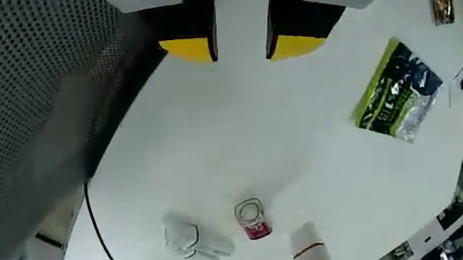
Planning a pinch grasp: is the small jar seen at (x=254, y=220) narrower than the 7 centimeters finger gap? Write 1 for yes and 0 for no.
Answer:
1
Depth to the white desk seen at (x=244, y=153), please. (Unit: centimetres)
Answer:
The white desk seen at (x=244, y=153) sits 24.3 centimeters from the camera.
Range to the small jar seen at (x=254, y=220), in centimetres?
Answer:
In camera coordinates, the small jar seen at (x=254, y=220) has a depth of 28.6 centimeters.
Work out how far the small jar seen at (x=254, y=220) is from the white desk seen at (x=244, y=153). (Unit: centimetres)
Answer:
As the crow flies, the small jar seen at (x=254, y=220) to the white desk seen at (x=244, y=153) is 9.7 centimeters.
